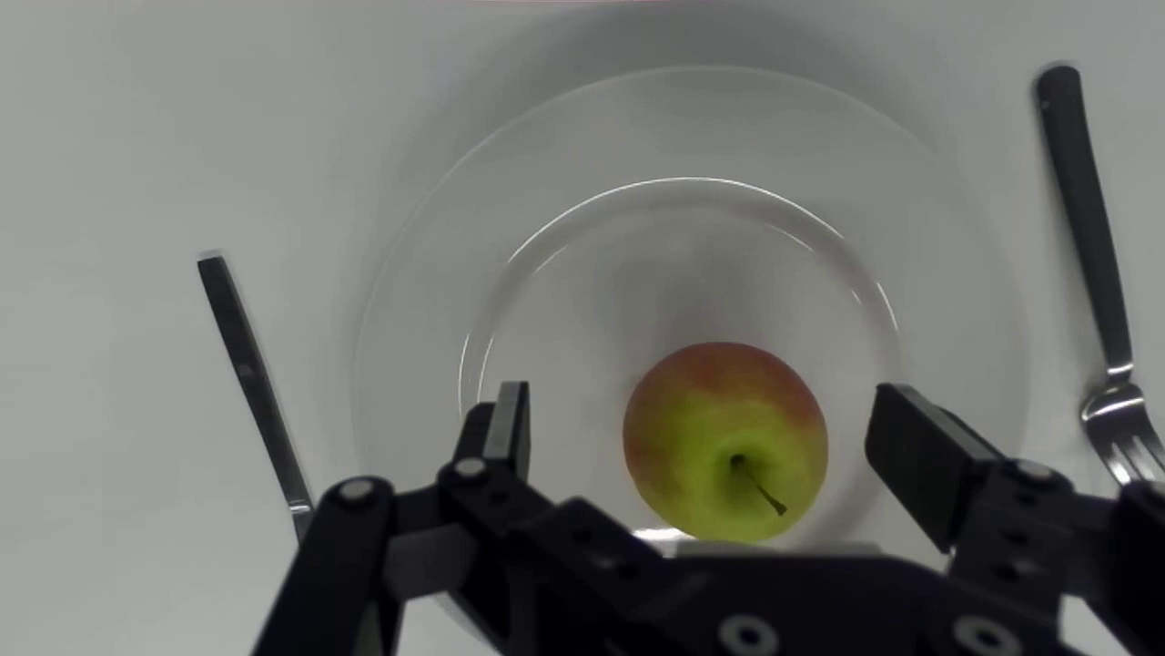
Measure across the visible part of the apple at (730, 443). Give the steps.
Physical size ≈ 6.4 cm
Edge pixels: (623, 443), (827, 443)
Size in the image = 827 - 623 = 204 px
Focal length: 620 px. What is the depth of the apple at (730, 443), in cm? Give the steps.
Depth = focal length × physical size / size in the image = 620 × 6.4 / 204 = 19.5 cm
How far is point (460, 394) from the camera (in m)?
0.251
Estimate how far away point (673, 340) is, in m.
0.250
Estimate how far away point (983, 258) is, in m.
0.225
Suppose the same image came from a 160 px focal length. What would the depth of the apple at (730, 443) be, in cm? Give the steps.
Depth = focal length × physical size / size in the image = 160 × 6.4 / 204 = 5.0 cm
